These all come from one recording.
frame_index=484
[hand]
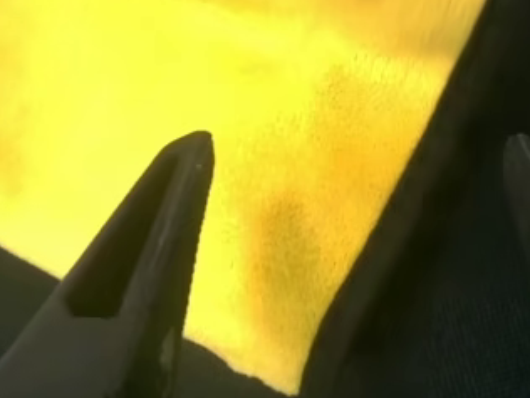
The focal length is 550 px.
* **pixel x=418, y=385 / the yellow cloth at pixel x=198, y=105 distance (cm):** 11.8
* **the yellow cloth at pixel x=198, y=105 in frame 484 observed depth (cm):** 19.1
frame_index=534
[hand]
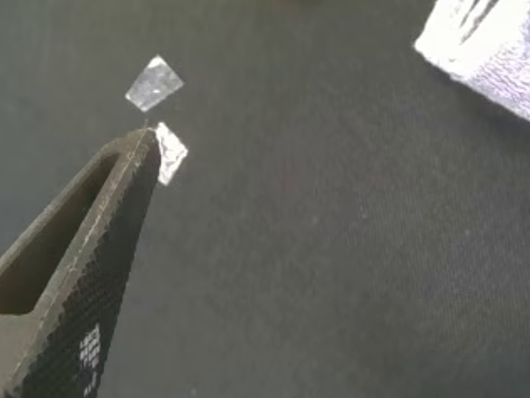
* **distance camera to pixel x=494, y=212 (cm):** 24.8
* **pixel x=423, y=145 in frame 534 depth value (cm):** 25.2
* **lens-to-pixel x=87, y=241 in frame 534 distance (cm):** 9.6
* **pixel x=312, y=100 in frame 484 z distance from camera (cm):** 18.1
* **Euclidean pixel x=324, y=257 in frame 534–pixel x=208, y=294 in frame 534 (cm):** 6.6
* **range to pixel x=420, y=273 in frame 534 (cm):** 26.3
